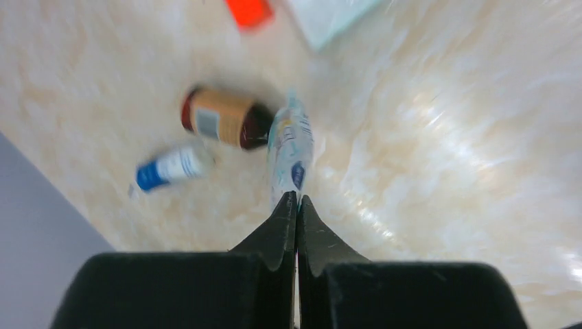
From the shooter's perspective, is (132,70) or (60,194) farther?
(60,194)

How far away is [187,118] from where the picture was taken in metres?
0.251

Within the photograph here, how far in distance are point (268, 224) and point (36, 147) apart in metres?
0.443

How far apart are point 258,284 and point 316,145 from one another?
0.238 m

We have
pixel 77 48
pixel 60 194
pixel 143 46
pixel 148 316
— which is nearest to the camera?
pixel 148 316

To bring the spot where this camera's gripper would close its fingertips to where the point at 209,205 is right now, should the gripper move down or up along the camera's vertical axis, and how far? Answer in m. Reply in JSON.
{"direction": "down", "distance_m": 0.027}

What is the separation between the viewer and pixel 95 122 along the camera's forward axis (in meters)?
0.343

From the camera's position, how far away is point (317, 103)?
257 mm

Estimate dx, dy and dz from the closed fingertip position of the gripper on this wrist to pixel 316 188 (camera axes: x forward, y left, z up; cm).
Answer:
(13.4, -1.9, -0.3)

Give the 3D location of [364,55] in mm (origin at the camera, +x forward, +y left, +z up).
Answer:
(233, -54, 86)

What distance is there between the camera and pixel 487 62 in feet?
0.688

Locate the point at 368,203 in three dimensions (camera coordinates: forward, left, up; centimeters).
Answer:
(27.2, -6.6, -3.6)

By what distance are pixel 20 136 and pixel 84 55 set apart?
0.580ft

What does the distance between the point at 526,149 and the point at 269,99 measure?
0.684 ft

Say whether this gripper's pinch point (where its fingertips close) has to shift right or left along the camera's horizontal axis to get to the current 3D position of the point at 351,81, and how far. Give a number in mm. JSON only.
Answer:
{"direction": "right", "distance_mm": 46}

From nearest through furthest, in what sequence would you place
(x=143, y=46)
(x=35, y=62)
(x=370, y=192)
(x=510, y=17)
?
(x=510, y=17), (x=370, y=192), (x=143, y=46), (x=35, y=62)

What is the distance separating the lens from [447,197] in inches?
9.80

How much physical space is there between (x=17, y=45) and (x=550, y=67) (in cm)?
52.3

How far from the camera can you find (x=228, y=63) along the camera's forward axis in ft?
0.884

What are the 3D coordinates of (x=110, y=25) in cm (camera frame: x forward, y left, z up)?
(29.6, 18.7, 14.0)

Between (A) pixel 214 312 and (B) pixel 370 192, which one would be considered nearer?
(A) pixel 214 312

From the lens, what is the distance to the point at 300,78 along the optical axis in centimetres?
25.4

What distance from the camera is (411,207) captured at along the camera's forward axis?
26.1cm

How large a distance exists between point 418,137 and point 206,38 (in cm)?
20.6

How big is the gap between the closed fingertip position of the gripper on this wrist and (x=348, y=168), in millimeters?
128

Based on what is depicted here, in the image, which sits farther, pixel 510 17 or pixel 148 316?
pixel 510 17

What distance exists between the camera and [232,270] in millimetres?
33
